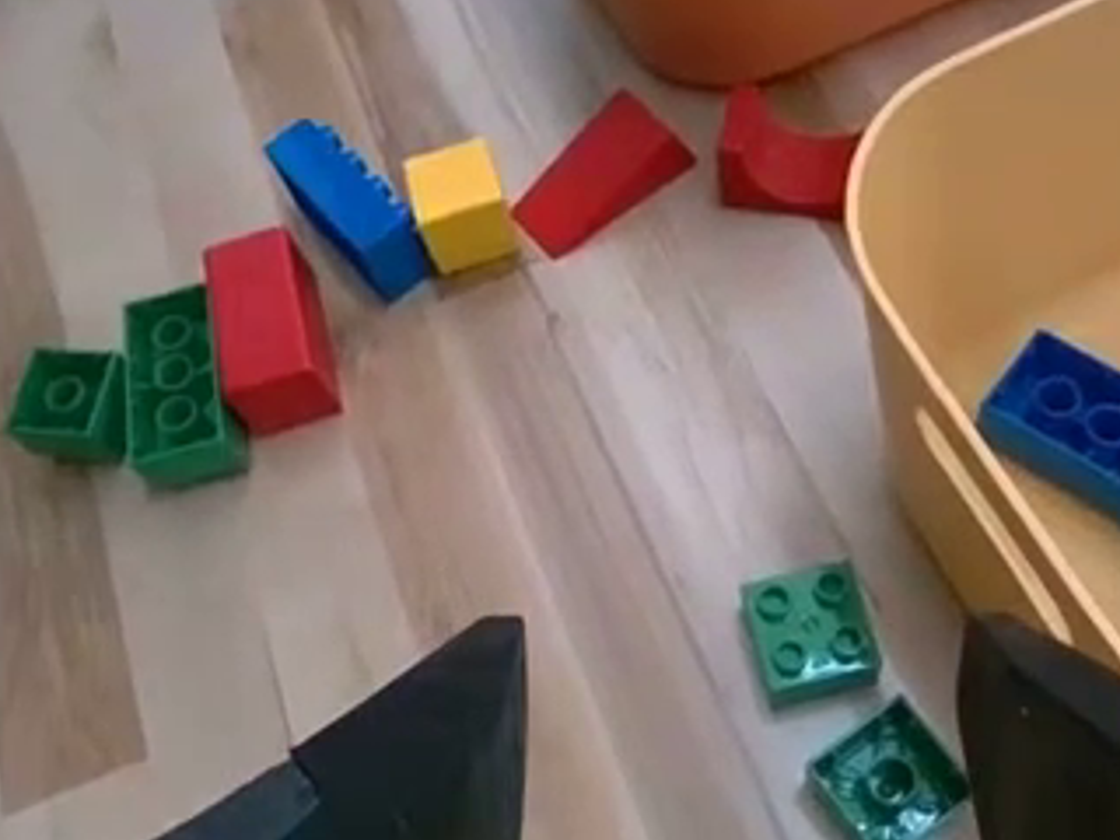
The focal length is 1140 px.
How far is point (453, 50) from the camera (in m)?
0.451
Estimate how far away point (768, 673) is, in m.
0.310
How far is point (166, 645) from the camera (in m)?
0.354
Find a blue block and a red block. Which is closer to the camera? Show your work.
Blue block: pixel (1114, 439), depth ≈ 32.8 cm
Red block: pixel (267, 313), depth ≈ 36.8 cm
Comparison: 32.8 < 36.8
Answer: blue block
